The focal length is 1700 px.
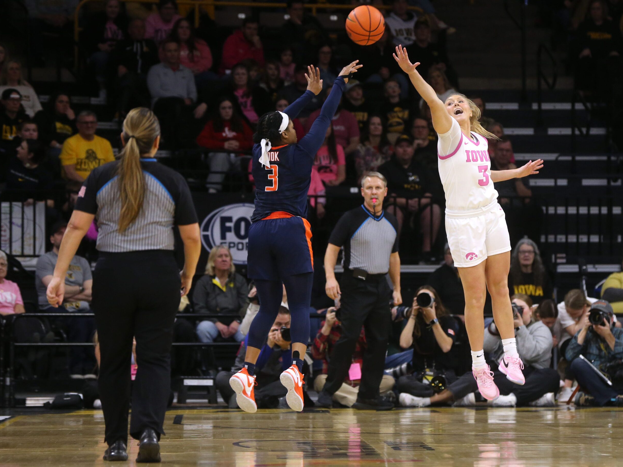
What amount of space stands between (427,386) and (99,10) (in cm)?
1185

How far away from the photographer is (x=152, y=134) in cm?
993

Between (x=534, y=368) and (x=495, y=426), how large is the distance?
188 inches

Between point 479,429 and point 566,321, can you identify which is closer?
point 479,429

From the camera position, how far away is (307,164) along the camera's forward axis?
12.4 metres

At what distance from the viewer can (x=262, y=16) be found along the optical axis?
30531 mm

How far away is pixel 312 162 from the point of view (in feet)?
41.4

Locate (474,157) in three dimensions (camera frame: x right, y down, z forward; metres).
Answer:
(1.19, -0.55, 12.32)

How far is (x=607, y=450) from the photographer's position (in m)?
10.7

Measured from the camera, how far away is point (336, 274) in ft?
72.0

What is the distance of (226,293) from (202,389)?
5.53ft

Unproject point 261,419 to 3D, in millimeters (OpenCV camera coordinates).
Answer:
(-426, 1582, 14422)

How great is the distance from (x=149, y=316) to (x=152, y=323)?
41 millimetres

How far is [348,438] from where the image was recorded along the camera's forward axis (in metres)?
11.9

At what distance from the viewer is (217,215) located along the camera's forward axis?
21.9 m

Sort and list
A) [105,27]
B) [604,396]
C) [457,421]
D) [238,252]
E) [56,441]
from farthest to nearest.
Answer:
[105,27], [238,252], [604,396], [457,421], [56,441]

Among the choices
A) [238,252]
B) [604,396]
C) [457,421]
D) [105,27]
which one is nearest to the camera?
[457,421]

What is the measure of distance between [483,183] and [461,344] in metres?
6.47

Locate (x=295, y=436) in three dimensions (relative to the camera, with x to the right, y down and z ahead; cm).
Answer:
(-11, 145, 1212)

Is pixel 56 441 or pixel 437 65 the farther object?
pixel 437 65

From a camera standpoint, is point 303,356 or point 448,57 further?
point 448,57

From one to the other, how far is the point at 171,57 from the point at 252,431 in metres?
13.5

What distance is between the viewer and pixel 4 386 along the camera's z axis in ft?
57.5
